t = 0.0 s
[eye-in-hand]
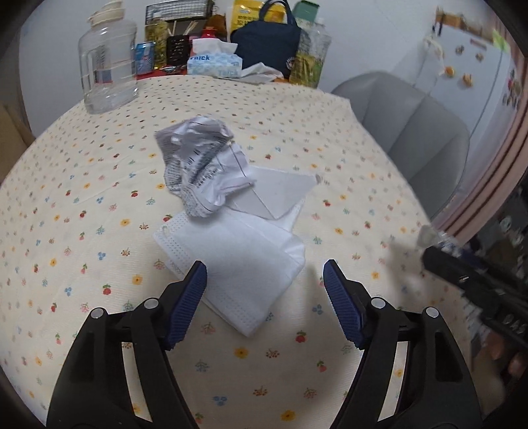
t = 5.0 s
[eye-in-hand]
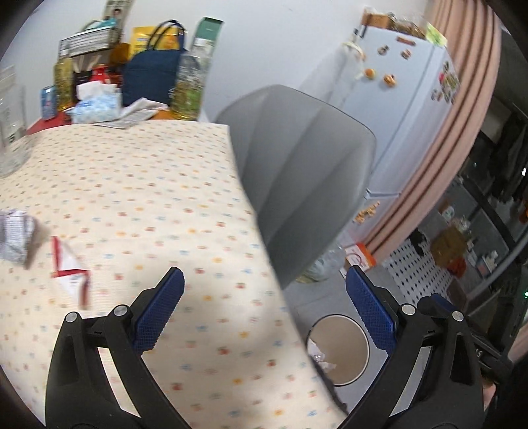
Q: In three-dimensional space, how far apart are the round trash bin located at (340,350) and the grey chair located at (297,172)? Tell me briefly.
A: Best guess: 642 millimeters.
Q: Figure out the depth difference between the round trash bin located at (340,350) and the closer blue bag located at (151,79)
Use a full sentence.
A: The round trash bin located at (340,350) sits 155 millimeters further back.
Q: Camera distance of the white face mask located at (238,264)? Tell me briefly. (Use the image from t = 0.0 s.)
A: Somewhere near 129 millimeters.
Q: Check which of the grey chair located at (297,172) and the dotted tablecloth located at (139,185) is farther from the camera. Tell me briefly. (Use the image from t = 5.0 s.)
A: It would be the grey chair.
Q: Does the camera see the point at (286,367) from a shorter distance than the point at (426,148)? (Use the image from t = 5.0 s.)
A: Yes
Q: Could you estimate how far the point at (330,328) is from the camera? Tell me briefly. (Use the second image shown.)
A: Roughly 593 millimeters from the viewpoint.
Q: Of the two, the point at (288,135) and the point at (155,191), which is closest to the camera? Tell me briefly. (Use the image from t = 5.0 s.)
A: Going with the point at (155,191).
